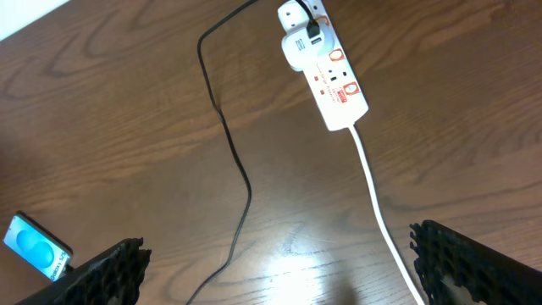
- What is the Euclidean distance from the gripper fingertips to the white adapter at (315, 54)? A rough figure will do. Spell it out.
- Thirteen inches.
